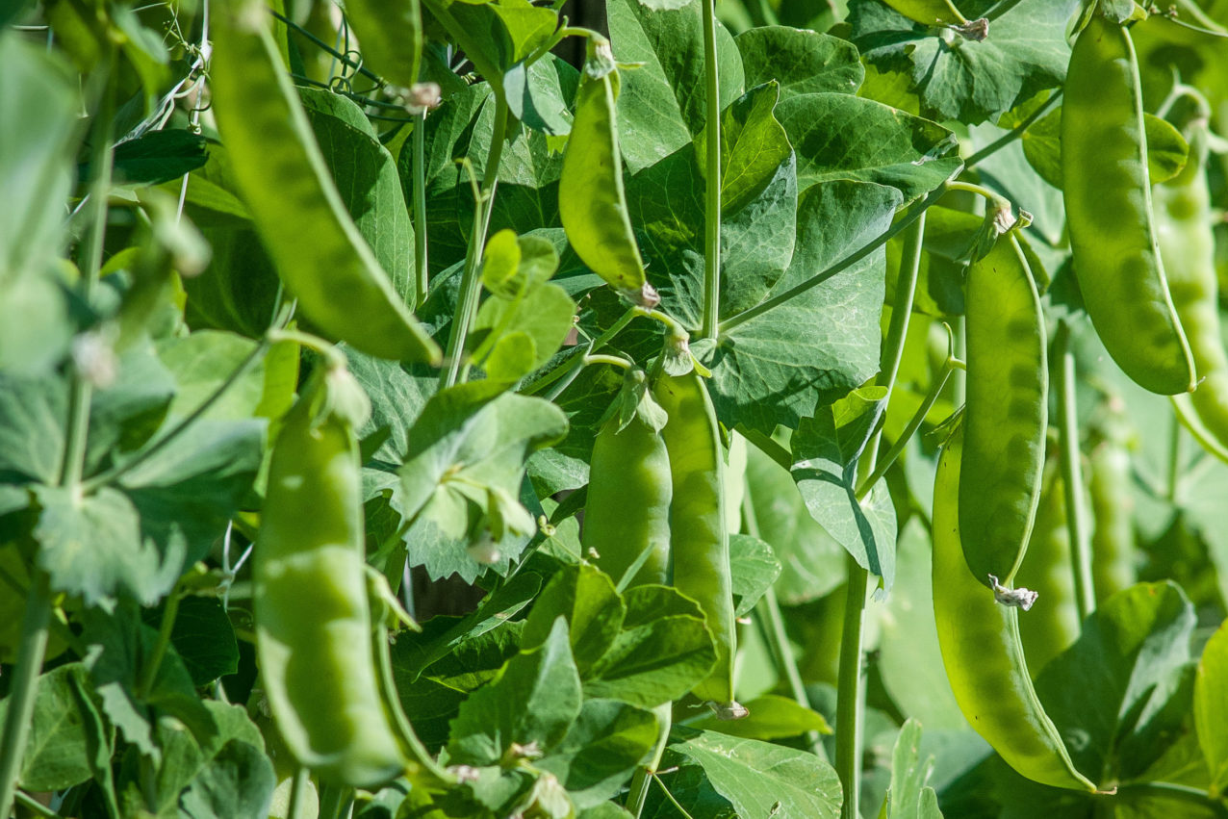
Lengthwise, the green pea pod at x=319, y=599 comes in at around 65 millimeters.
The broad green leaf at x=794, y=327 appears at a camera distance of 316 millimeters.
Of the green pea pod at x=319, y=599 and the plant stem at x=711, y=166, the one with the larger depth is the plant stem.
